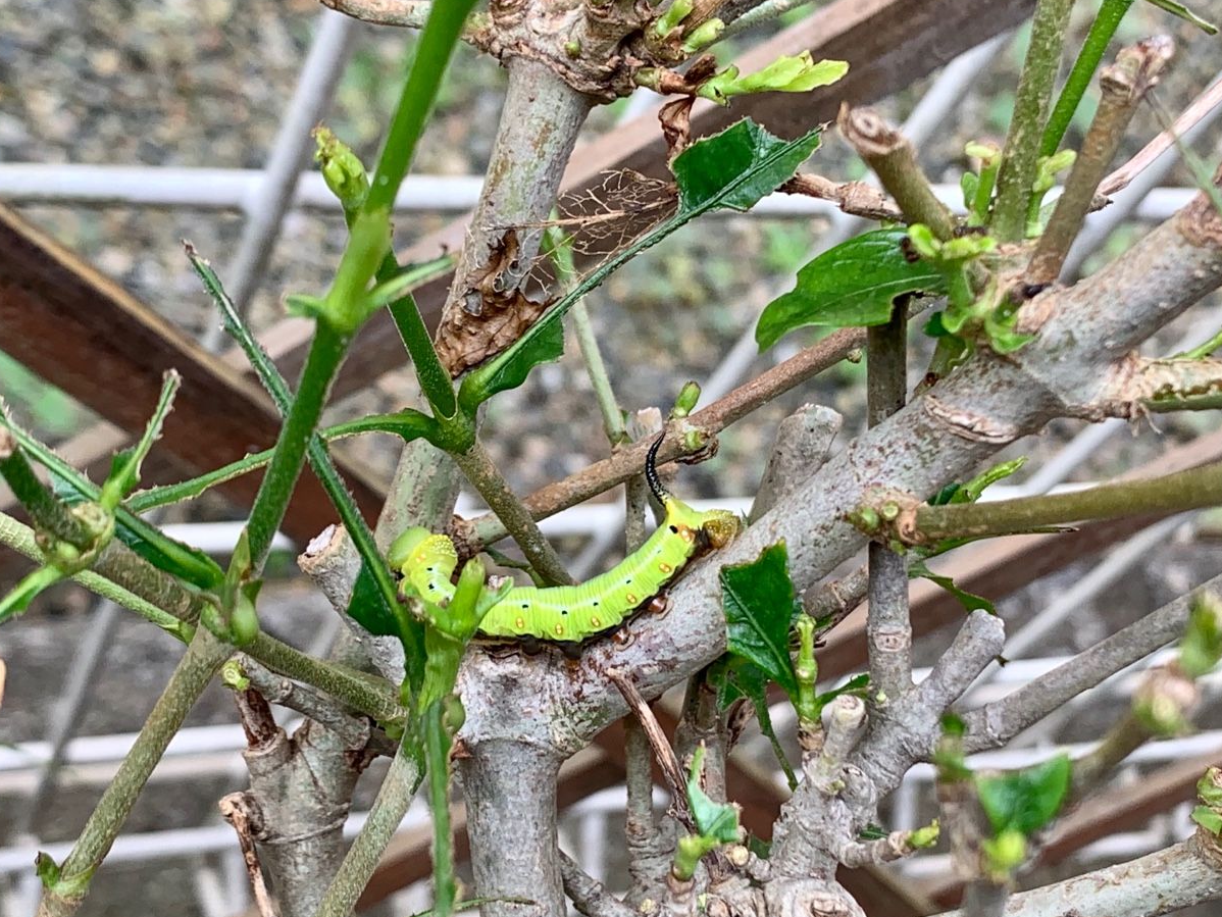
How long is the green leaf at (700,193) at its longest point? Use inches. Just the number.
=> 2.5
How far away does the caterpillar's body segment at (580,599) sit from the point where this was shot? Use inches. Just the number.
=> 9.7
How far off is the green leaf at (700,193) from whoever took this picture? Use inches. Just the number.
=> 9.0
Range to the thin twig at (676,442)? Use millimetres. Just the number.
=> 259
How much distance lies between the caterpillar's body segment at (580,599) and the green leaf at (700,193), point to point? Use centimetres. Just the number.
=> 6.3
